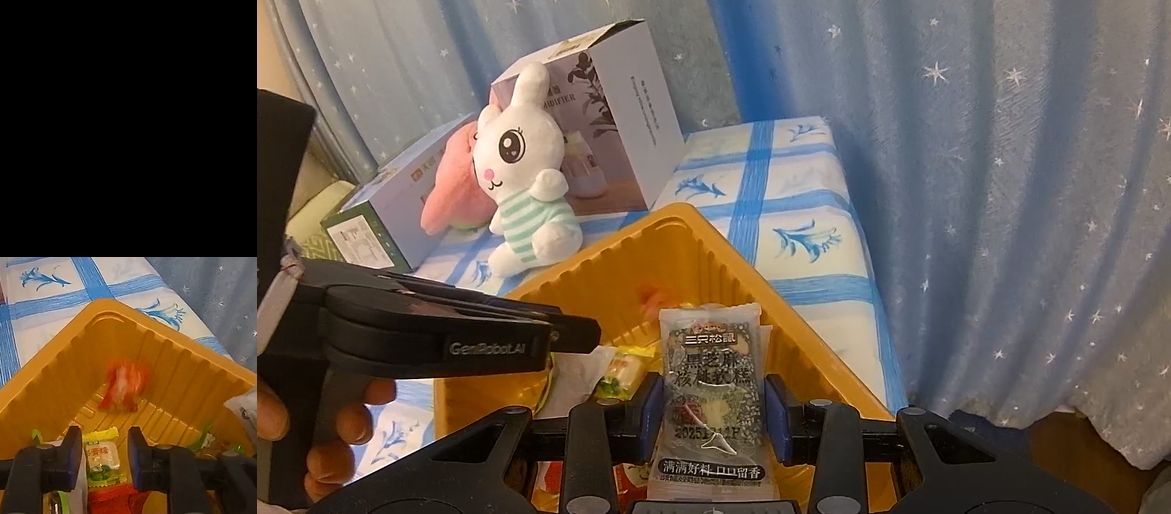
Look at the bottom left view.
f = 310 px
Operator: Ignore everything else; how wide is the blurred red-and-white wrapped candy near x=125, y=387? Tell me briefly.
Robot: Probably around 1.2 inches.
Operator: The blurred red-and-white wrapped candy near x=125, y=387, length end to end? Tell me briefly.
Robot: 1.7 inches end to end.
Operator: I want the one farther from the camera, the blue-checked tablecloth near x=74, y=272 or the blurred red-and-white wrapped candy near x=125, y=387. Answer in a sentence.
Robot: It's the blue-checked tablecloth.
